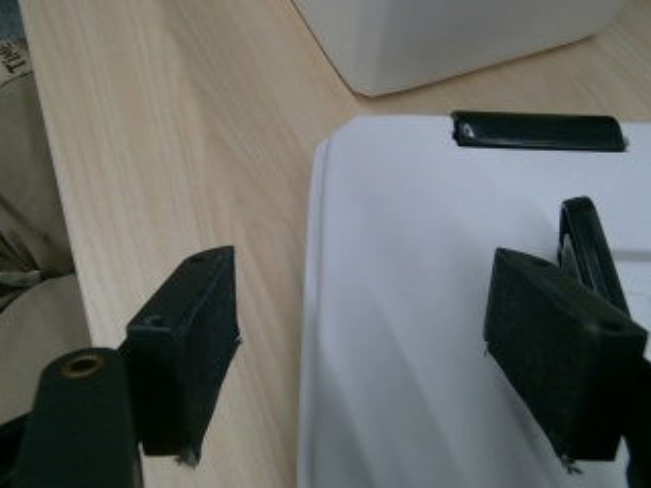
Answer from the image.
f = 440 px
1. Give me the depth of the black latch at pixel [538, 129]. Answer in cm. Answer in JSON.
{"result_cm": 17.3}
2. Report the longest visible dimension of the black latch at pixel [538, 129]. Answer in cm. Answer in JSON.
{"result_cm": 6.7}
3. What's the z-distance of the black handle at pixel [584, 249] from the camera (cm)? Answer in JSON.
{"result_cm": 11.0}
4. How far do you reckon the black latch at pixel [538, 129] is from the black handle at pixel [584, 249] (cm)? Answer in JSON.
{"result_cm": 8.2}
